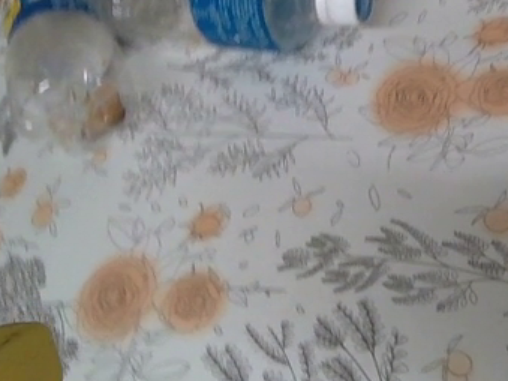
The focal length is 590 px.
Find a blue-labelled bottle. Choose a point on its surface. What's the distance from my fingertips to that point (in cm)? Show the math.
Where the fingertips would meet: pixel (348, 345), depth ≈ 9.3 cm
Blue-labelled bottle: pixel (62, 62), depth ≈ 30.6 cm
Ahead = object depth - fingertip depth = 30.6 - 9.3 = 21.3 cm
Right of the fingertips ≈ -14.8 cm
Down from the fingertips ≈ -6.7 cm
Total distance = sqrt(ahead^2 + right^2 + down^2) = sqrt(21.3^2 + (-14.8)^2 + (-6.7)^2) = 26.8 cm
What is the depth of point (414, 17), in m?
0.326
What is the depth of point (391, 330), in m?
0.231
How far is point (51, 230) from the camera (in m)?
0.310
